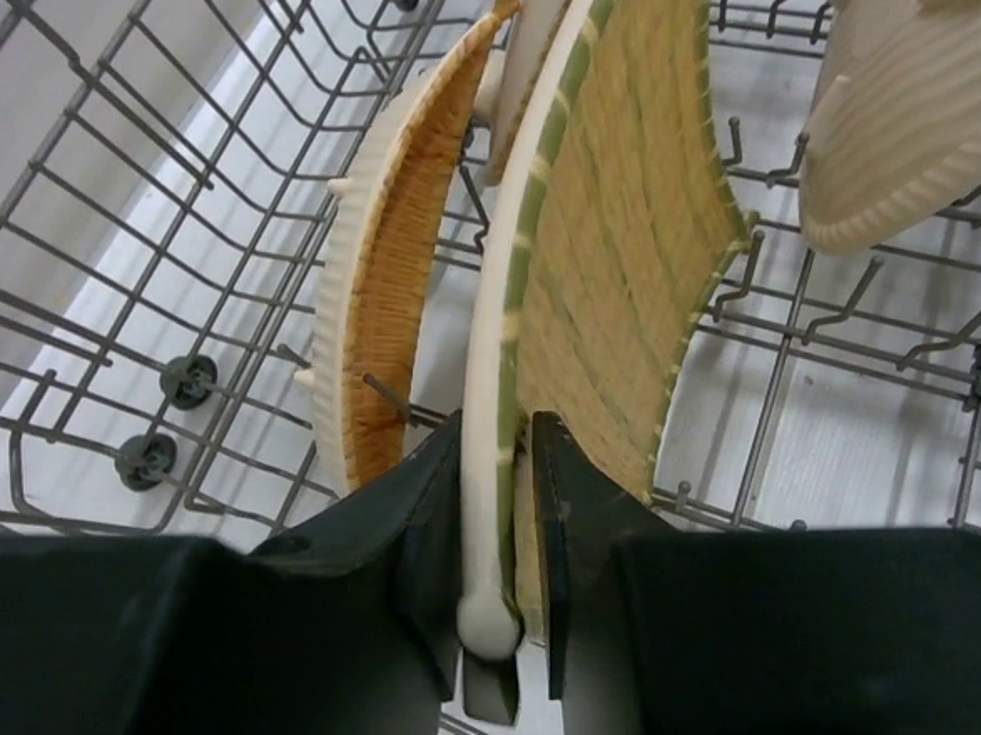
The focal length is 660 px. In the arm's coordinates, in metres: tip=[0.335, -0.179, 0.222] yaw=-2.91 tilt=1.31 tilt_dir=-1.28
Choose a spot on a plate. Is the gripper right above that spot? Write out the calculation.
Plate: at (945, 70)
Where the gripper would land: (512, 426)
Gap right in the image ≈ 0.140 m
Gap up in the image ≈ 0.136 m
Image right, in the arm's axes = (cos(yaw), sin(yaw)) = (cos(-2.91), sin(-2.91)) = (-0.973, -0.230)
Image up, in the arm's axes = (-sin(yaw), cos(yaw)) = (0.230, -0.973)
Move = gap right × image right + gap up × image up = 0.140 × (-0.973, -0.230) + 0.136 × (0.230, -0.973) = (-0.105, -0.165) m
Goal = tip + move = (0.335, -0.179) + (-0.105, -0.165) = (0.230, -0.344) m
Length of the move = √((-0.105)² + (-0.165)²) = 0.196 m
Lined up (within 0.02 m)? 0.196 ≥ 0.02, so no
